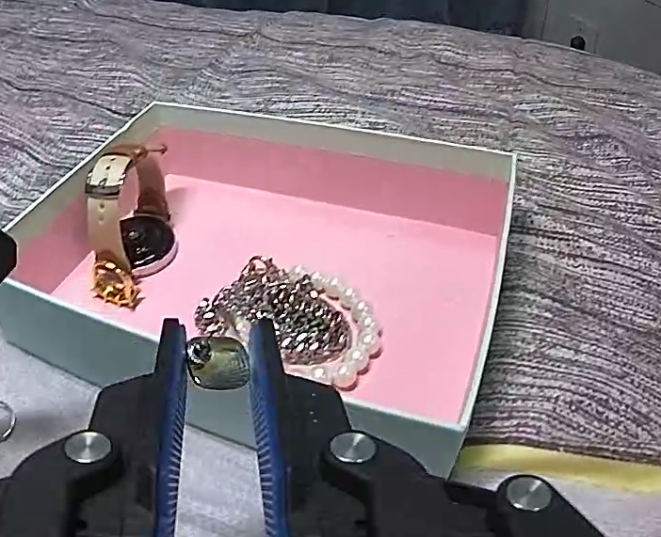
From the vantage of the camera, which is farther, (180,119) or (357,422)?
(180,119)

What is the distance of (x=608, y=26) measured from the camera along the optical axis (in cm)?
120.6

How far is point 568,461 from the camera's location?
0.19 metres

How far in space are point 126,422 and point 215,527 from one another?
0.10 meters

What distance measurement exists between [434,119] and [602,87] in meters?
0.16

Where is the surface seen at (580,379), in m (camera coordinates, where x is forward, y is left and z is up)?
(0.214, -0.101, -0.046)

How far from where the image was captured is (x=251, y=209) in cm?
31.1

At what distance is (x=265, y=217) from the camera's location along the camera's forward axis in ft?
1.01

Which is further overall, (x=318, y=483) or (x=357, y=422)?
(x=357, y=422)

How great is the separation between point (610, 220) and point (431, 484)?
0.27 meters

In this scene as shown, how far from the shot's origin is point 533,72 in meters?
0.43

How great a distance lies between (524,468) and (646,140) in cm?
27.3

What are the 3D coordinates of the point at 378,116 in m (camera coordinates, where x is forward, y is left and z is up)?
(0.367, -0.033, 0.098)

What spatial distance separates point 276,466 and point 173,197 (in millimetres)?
259

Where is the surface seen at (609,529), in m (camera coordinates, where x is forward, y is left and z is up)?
(0.168, -0.099, -0.091)

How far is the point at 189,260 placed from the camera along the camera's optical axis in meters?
0.28

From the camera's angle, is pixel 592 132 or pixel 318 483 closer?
pixel 318 483

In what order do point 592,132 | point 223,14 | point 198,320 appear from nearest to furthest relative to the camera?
1. point 198,320
2. point 592,132
3. point 223,14

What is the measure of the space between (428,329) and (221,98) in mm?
251

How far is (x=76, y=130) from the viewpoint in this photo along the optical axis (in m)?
0.37

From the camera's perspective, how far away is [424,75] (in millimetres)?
423

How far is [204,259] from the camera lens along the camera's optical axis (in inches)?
11.19

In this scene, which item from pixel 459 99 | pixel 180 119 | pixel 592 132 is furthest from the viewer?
pixel 459 99
